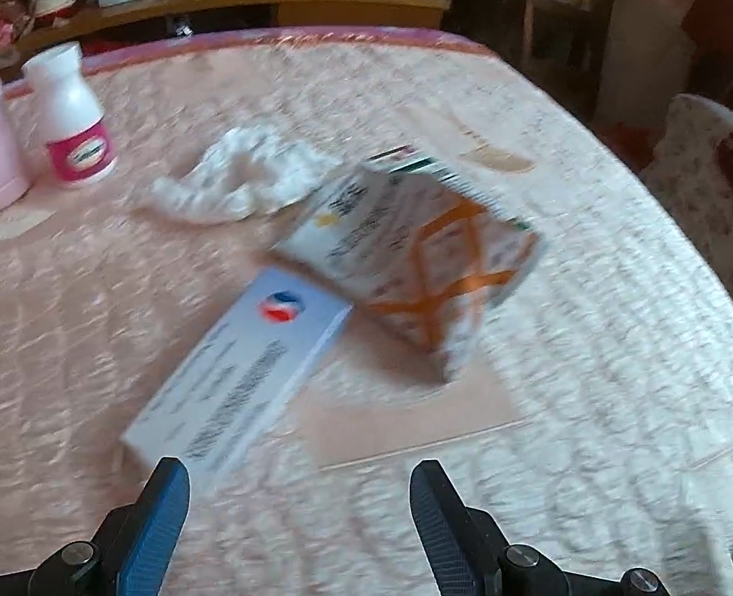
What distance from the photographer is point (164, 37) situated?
3.633 ft

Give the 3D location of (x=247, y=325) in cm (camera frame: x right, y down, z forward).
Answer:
(-5.1, 1.1, 18.5)

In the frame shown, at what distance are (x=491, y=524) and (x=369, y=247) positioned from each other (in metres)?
0.170

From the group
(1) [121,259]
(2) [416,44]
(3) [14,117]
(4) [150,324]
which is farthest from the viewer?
(2) [416,44]

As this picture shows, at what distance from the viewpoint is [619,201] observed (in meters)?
0.352

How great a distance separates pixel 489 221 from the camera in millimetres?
203

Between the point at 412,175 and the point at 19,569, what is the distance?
27.2 cm

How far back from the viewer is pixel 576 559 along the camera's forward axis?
0.152 meters

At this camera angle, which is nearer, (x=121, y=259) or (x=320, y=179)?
(x=121, y=259)

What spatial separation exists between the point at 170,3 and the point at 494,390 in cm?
133.2

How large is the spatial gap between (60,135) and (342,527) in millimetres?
299

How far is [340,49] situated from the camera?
509 millimetres

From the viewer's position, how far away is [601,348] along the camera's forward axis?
23.2 cm

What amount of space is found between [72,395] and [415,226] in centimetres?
18.9

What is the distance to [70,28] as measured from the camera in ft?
2.884

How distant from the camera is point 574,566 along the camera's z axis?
5.88 inches

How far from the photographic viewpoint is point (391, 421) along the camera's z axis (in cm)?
18.5

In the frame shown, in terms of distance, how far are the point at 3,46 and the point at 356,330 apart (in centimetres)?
136.0

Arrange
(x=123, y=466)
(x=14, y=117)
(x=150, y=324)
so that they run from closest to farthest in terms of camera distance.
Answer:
(x=123, y=466) → (x=150, y=324) → (x=14, y=117)

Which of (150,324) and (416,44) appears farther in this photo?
(416,44)

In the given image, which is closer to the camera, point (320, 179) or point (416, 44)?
point (320, 179)

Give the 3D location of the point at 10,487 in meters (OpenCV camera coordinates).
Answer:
(-0.156, 0.080, 0.134)

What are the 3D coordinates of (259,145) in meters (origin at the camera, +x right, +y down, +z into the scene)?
(-0.066, -0.101, 0.272)
